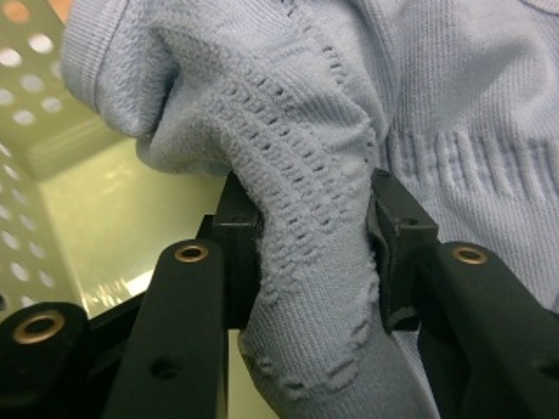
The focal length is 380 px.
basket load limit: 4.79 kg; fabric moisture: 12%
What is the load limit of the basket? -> The basket's load limit is 4.79 kg.
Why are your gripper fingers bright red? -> They aren't red; my gripper fingers are black.
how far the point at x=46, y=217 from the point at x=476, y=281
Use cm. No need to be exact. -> 20 cm
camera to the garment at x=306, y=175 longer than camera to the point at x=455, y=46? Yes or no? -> no
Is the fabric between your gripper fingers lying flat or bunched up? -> Bunched up.
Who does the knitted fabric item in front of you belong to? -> I can't tell from the photo who owns it.
